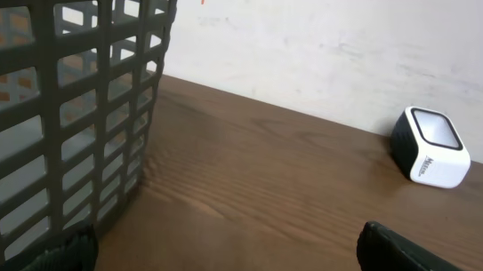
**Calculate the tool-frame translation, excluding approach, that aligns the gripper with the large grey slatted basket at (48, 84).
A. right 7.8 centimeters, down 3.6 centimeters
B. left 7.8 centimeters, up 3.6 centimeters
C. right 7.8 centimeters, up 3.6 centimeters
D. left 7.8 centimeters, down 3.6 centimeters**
B

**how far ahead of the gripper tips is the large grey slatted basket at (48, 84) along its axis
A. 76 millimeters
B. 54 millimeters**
B

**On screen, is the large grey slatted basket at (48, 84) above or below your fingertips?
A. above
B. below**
A

